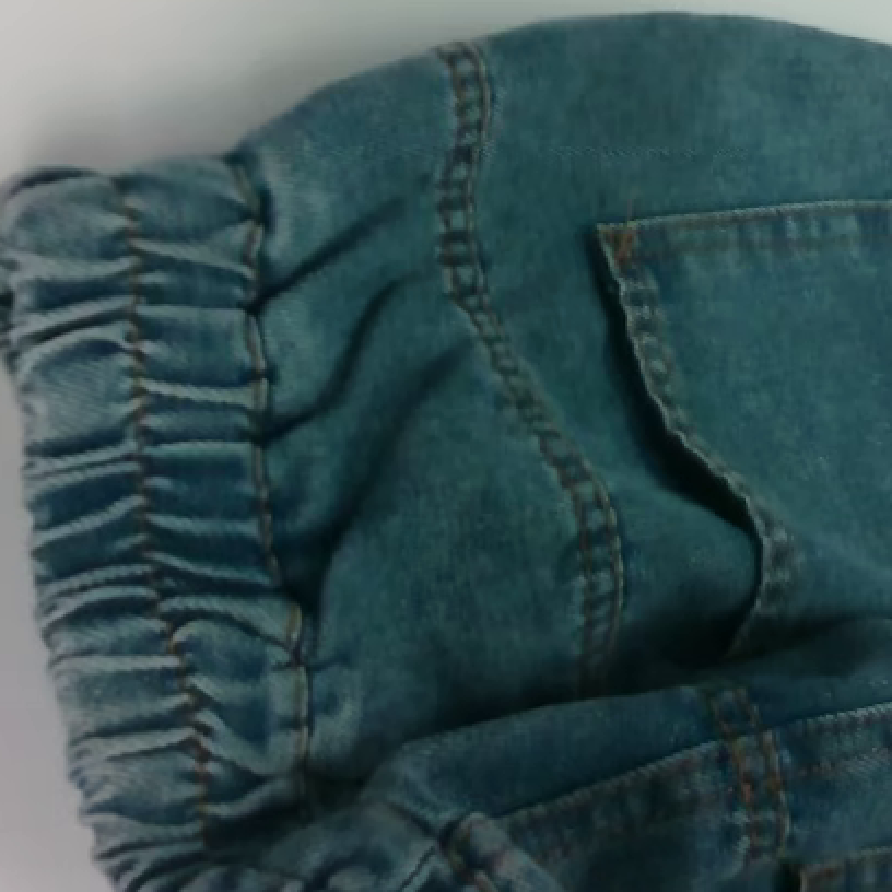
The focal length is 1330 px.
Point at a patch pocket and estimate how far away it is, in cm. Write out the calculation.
Pixel: (834, 355)
Edge pixels: (827, 204), (864, 580)
Apparent size = √((864 - 827)² + (580 - 204)²) = 378 px
True size ≈ 8.9 cm
Distance from the camera = focal length × true size / apparent size = 1330 × 8.9 / 378 = 31.3 cm
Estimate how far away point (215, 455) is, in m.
0.215
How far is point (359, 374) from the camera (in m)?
0.235
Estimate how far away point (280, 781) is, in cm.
21.2
